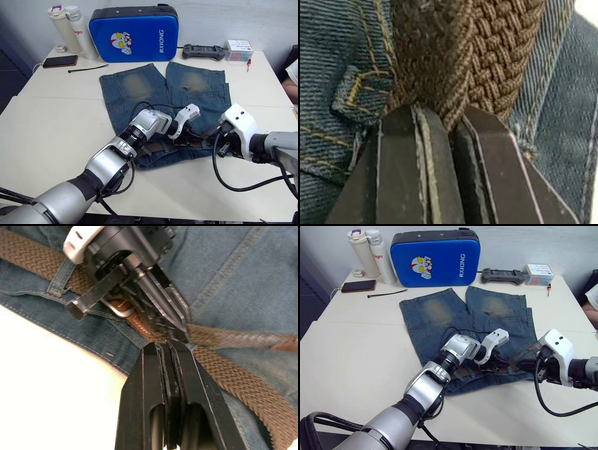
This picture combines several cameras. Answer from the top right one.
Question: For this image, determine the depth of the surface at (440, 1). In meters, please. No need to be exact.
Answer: Its depth is about 0.08 m.

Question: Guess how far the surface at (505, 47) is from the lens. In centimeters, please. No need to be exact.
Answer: About 10 cm from the camera.

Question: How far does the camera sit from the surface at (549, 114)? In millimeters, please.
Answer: Estimated at 151 mm.

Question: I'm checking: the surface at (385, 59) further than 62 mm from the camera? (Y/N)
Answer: Y

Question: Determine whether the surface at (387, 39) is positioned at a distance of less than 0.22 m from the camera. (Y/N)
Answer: Y

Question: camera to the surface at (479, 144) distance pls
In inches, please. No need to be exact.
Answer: Somewhere near 3 in.

